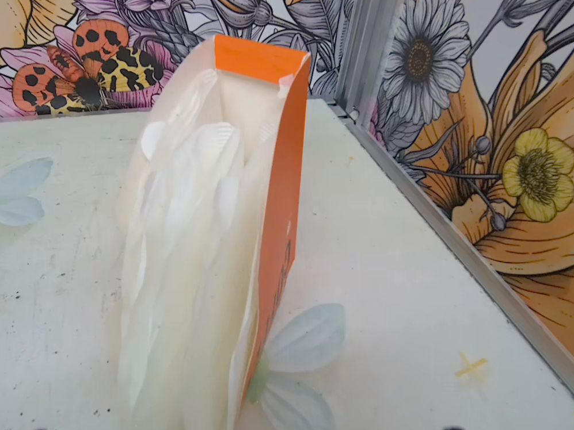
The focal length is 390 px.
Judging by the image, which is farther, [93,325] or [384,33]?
[384,33]

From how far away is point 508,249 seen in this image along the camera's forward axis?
0.35 meters

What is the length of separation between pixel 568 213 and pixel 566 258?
0.102 feet

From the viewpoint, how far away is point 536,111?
31.4cm

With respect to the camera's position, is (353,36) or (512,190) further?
(353,36)

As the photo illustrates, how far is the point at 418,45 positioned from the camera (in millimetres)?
420

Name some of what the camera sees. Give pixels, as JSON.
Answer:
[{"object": "filter box", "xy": [279, 199]}]

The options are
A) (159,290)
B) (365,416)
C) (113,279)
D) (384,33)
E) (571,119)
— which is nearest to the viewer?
(159,290)

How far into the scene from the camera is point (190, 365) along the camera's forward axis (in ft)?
0.43

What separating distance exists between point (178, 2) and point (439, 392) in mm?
387

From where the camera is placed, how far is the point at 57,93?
1.284ft

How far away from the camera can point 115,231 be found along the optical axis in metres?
0.27

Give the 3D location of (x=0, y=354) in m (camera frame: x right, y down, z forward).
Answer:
(-0.154, 0.071, 0.190)

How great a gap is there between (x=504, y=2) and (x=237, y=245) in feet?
1.03

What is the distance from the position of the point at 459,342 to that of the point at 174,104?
207 millimetres

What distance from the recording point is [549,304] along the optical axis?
1.052 feet

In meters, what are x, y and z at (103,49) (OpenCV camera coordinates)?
(-0.190, -0.158, 0.386)

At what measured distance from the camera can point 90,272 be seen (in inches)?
9.37
